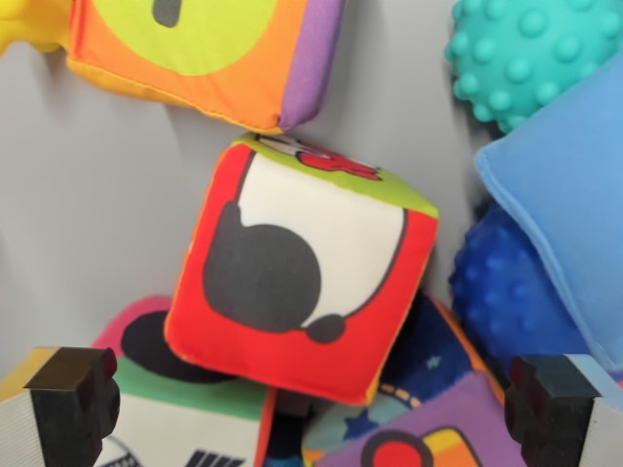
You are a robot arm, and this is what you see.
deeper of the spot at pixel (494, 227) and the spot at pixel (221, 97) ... The spot at pixel (494, 227)
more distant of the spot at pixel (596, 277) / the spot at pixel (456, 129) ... The spot at pixel (456, 129)
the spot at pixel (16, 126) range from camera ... 233 mm
